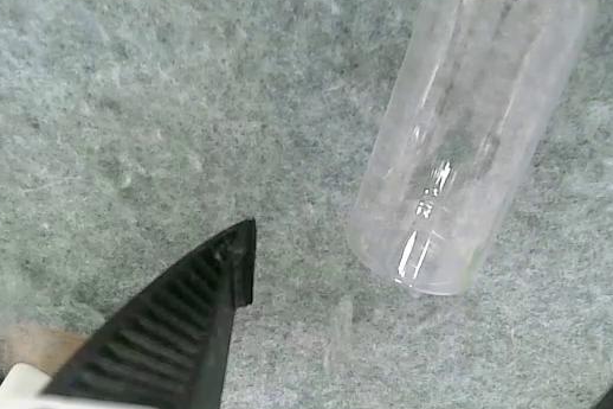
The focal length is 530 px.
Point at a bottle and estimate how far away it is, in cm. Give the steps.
Location: (509, 6)
Edges: (410, 44), (556, 101)
Apparent size = √((556 − 410)² + (101 − 44)²) = 157 px
Physical size ≈ 5.3 cm
Distance = focal length × physical size ÷ apparent size = 530 × 5.3 ÷ 157 = 17.9 cm
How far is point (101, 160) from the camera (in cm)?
17.6
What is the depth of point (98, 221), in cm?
18.5
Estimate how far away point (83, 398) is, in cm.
7.9
